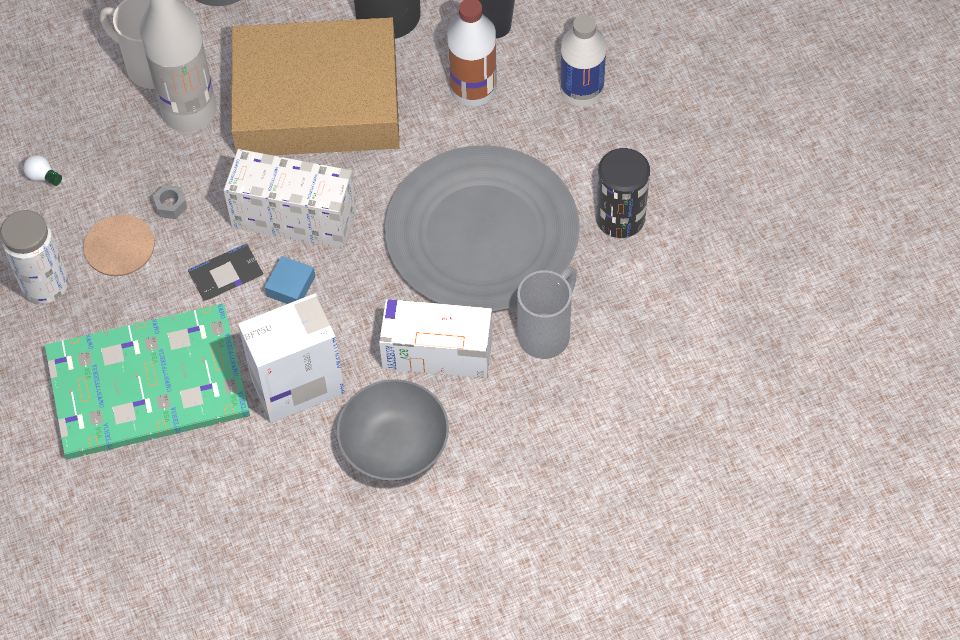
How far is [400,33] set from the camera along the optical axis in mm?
2896

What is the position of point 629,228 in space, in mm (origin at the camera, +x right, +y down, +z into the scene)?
(195, -119, 2717)

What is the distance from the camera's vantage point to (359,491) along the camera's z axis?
8.433ft

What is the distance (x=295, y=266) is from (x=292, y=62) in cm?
29.8

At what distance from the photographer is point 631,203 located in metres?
2.66

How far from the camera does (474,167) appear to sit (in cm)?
278.4

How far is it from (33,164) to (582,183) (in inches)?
28.79

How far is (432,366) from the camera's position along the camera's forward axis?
2630mm

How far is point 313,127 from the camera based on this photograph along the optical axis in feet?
9.05

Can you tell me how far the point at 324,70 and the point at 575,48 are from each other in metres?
0.34

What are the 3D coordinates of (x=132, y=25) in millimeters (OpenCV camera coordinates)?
(-476, -403, 2853)

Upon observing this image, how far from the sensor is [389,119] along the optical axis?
9.055 ft

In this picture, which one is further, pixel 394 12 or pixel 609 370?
pixel 394 12

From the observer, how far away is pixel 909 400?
2.62 metres

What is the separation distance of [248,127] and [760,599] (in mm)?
910

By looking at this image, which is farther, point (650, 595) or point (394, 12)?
point (394, 12)
